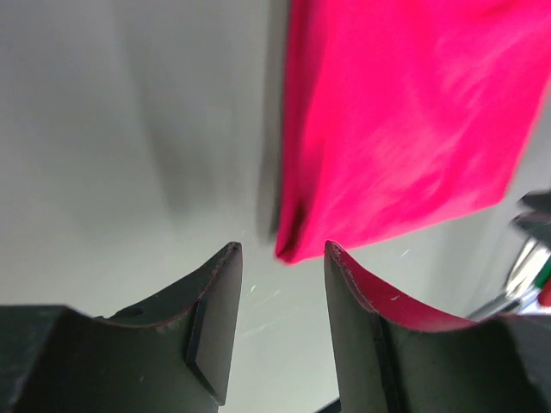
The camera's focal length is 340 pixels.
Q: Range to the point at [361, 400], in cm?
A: 8.1
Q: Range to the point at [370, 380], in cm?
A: 7.2
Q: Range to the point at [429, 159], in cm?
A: 21.4
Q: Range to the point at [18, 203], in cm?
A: 12.4
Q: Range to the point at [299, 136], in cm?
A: 15.8
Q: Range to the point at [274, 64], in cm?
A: 14.8
